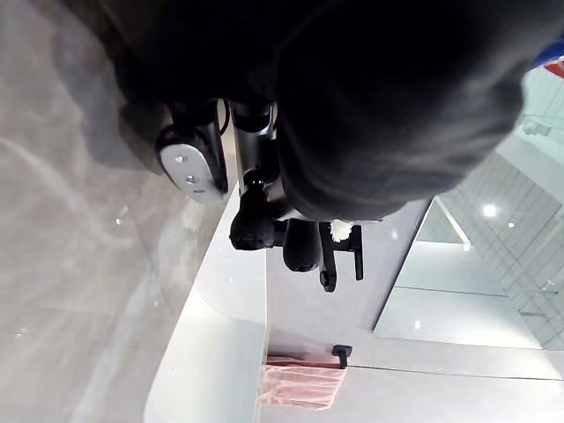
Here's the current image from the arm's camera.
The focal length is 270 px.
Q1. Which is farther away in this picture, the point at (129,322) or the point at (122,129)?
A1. point at (129,322)

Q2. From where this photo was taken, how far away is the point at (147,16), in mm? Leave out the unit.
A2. 62

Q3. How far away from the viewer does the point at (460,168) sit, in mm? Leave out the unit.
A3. 63

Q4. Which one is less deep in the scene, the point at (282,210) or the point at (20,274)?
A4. point at (20,274)

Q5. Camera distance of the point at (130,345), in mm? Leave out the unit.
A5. 119

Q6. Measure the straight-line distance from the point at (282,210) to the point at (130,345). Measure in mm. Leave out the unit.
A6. 92

